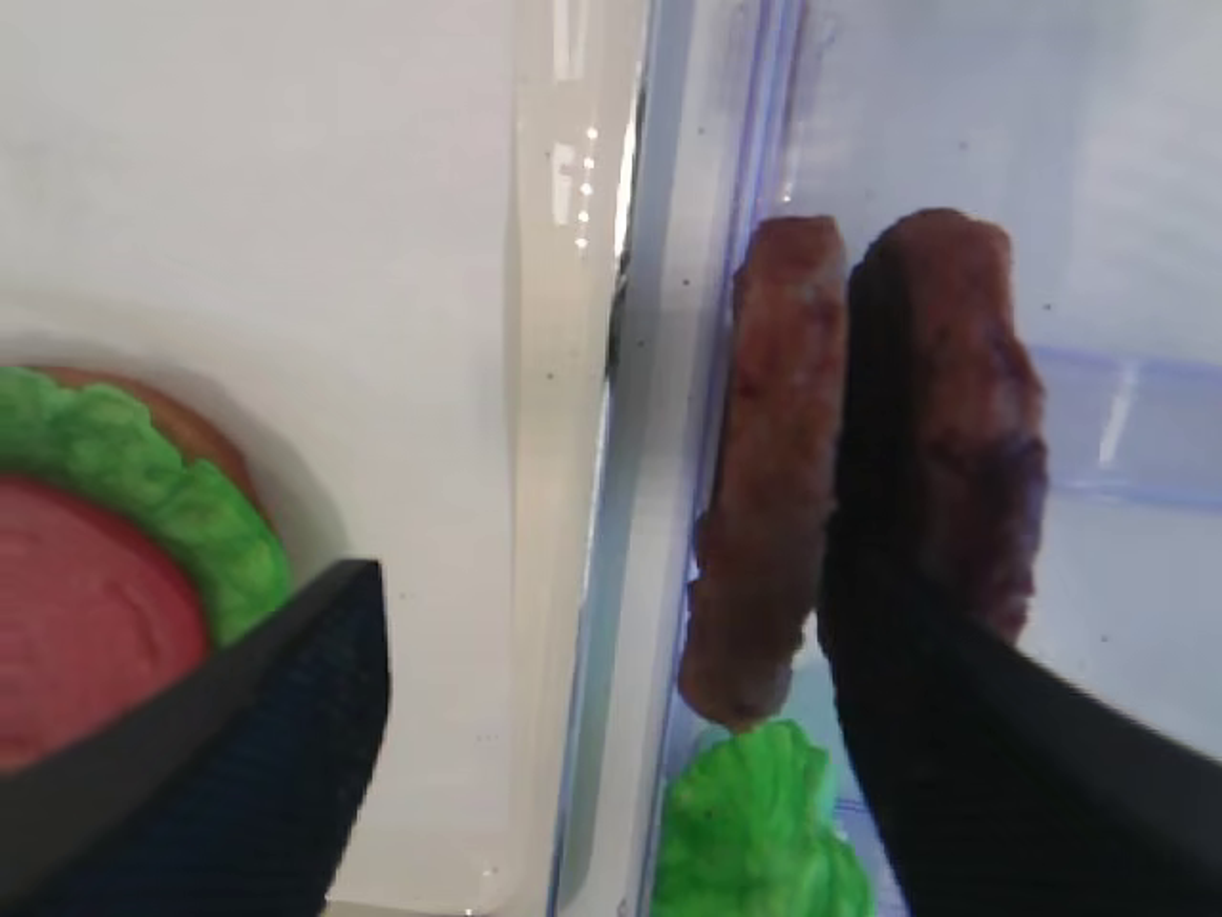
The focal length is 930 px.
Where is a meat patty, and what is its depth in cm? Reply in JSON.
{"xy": [760, 524], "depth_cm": 12.4}
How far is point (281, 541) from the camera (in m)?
0.230
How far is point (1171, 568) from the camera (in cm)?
22.3
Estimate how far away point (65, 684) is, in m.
0.212
